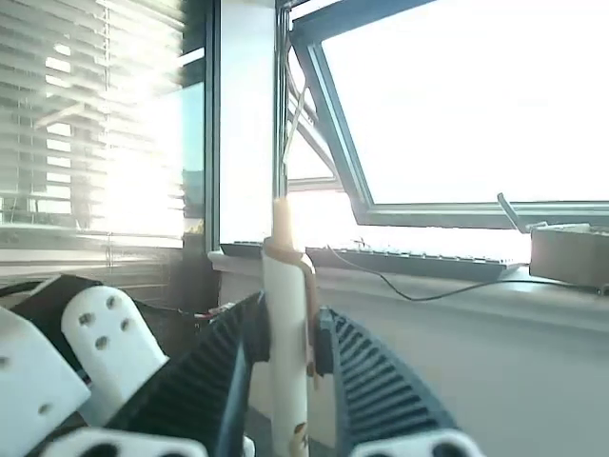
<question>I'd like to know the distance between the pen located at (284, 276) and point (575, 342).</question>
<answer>41.6 cm</answer>
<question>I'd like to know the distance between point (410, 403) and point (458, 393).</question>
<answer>48.0 cm</answer>
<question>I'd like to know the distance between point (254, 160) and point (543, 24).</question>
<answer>55.0 cm</answer>
